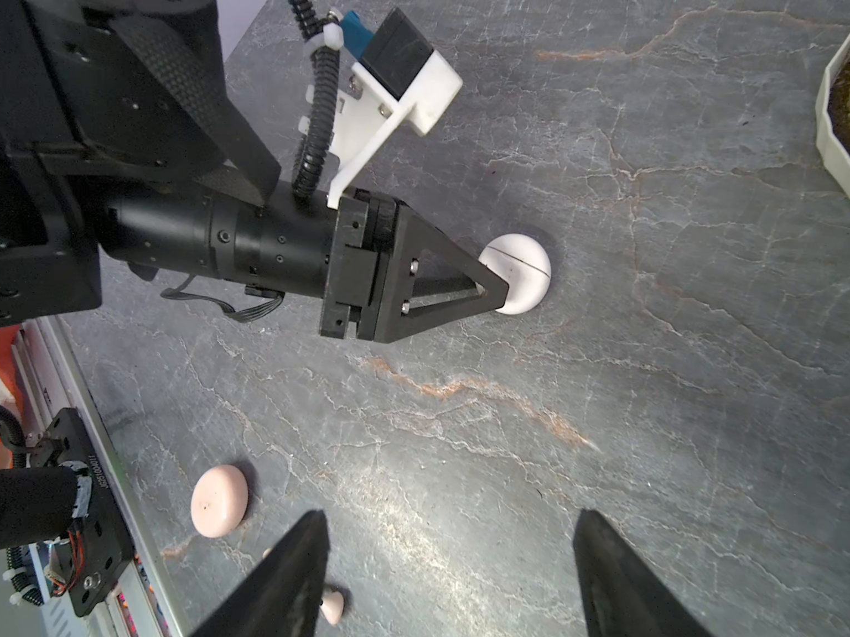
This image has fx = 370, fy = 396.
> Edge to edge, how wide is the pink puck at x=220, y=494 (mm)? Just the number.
45
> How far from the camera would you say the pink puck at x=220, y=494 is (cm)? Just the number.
28.8
